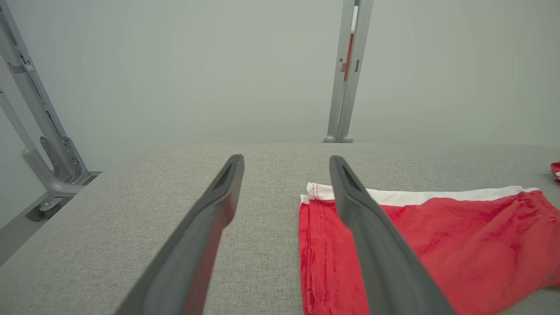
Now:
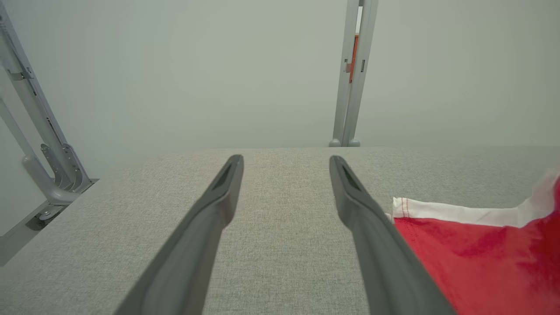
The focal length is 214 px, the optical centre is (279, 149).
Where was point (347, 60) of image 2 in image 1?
[342, 60]
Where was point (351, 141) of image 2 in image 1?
[345, 137]
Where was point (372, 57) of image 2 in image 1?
[366, 57]
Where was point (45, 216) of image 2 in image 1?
[45, 207]
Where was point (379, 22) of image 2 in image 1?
[373, 23]
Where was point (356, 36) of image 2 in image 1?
[351, 34]
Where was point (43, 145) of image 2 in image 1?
[42, 138]
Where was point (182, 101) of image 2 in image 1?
[181, 96]
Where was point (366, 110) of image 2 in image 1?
[360, 108]
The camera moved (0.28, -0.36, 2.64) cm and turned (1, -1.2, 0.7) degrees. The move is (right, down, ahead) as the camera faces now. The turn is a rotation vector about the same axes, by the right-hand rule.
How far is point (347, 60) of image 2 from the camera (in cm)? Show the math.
In image 1: (342, 60)
Lens distortion: small
Corrected for the turn = (342, 60) rotated by (-1, 1.2, -0.7) degrees = (345, 63)
Disparity in y = 63 - 60 = 3 px, too small to triangulate
Depth ≈ 62.4 cm
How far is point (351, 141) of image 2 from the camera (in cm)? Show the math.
In image 1: (345, 137)
Lens distortion: small
Corrected for the turn = (345, 137) rotated by (-1, 1.2, -0.7) degrees = (350, 140)
Disparity in x = 350 - 351 = -1 px, too small to triangulate
Depth ≈ 75.3 cm
